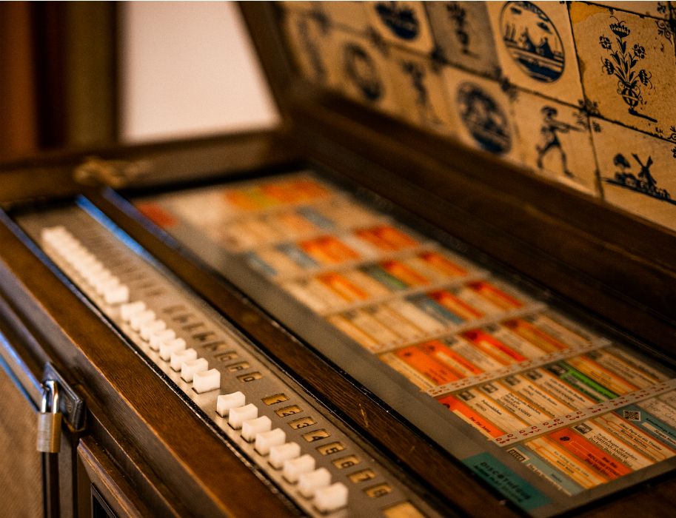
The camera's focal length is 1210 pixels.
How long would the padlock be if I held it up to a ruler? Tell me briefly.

Taking its longest dimension, the padlock measures about 6.2 cm.

